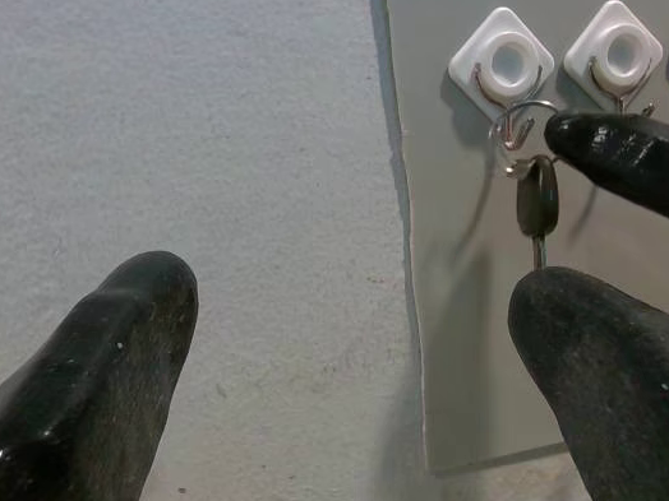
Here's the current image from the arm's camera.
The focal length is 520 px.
Depth comparison between pixel <281, 363> and pixel <114, 324>: which is farther? Answer: pixel <281, 363>
Please report the distance between the lens and pixel <111, 212>. Use millimeters. Just the number. Answer: 232
Do you see a key anywhere? (Y/N) Answer: Y
